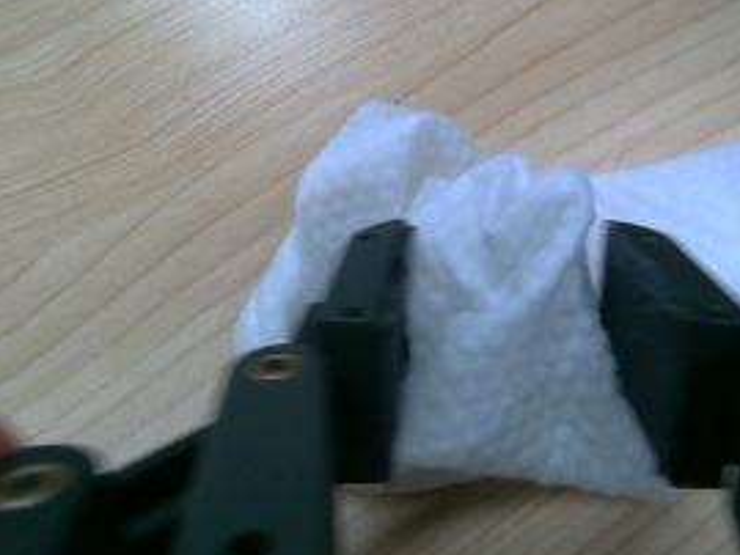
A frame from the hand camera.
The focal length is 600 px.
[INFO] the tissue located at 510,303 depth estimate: 84 mm
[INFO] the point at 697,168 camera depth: 111 mm
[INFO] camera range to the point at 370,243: 89 mm
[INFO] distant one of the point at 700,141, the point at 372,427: the point at 700,141
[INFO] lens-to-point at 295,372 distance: 70 mm
